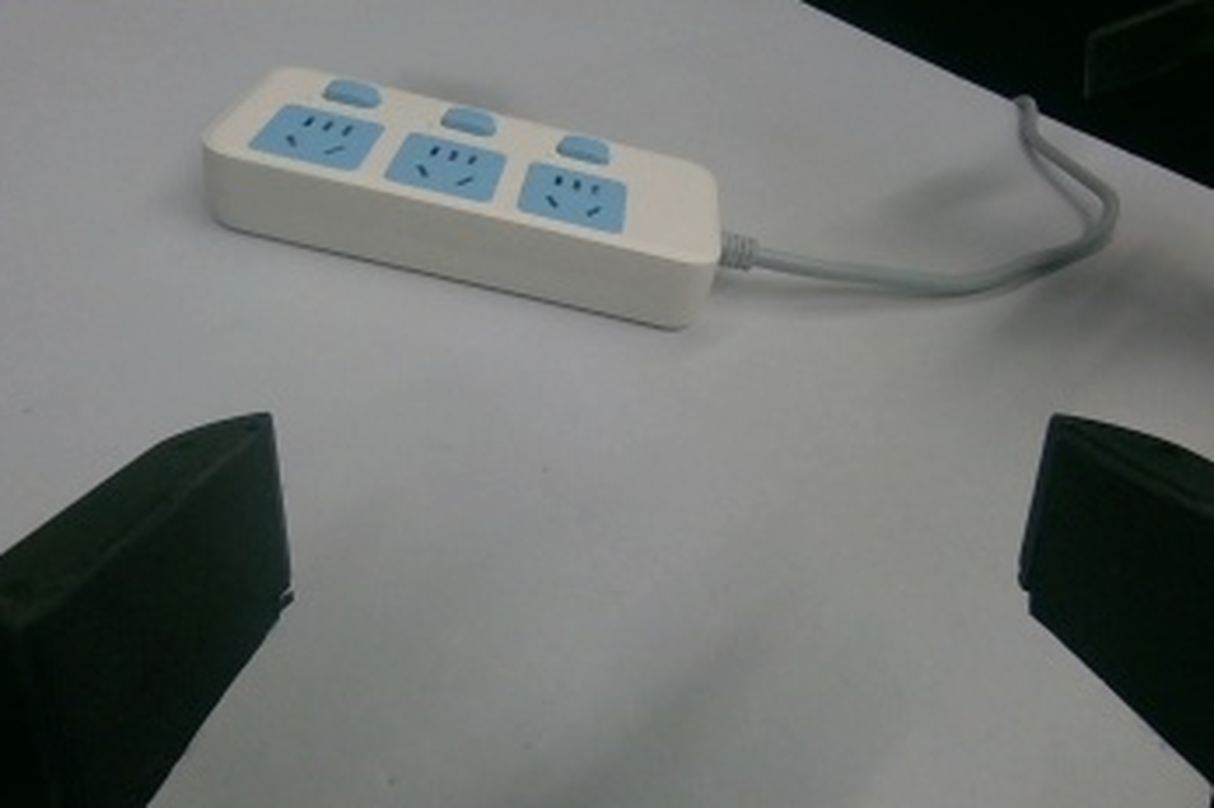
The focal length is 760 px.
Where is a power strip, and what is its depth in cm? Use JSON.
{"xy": [379, 173], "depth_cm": 23.8}
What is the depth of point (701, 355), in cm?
25.2
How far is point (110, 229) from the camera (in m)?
0.237
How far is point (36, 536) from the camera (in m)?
0.063
